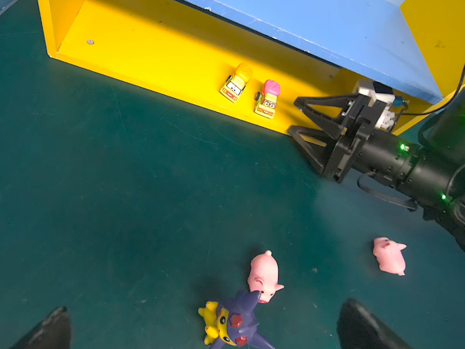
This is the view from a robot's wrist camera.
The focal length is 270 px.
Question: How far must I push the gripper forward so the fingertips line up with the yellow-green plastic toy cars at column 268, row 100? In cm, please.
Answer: The yellow-green plastic toy cars at column 268, row 100 is 31.6 cm ahead.

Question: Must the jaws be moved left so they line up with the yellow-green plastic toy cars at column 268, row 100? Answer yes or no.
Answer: No

